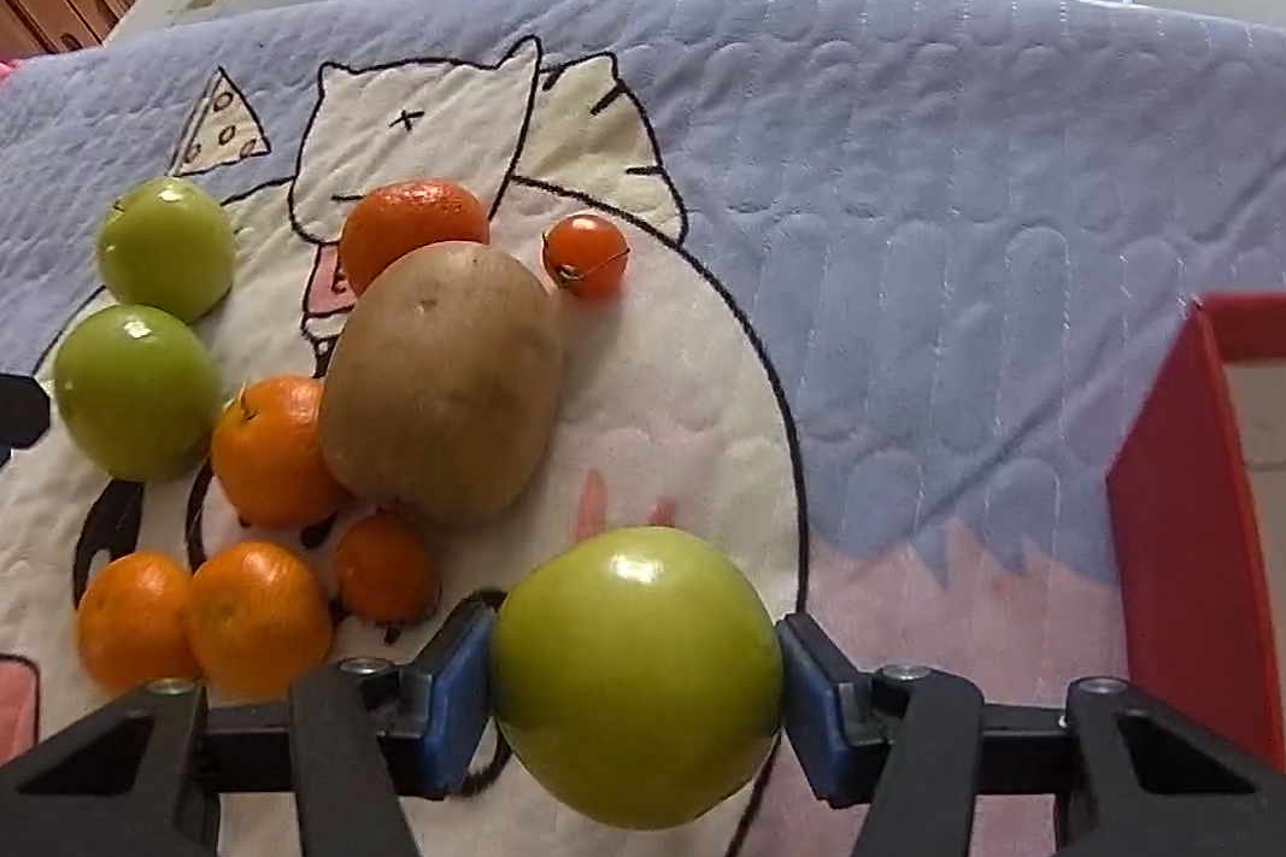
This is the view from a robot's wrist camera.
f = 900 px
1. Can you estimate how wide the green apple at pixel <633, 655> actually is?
Looks like 4.0 cm.
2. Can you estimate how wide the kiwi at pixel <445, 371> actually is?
Looks like 5.1 cm.
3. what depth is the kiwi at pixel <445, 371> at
I'd say 18.4 cm.
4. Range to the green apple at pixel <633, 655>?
Maybe 11.2 cm.
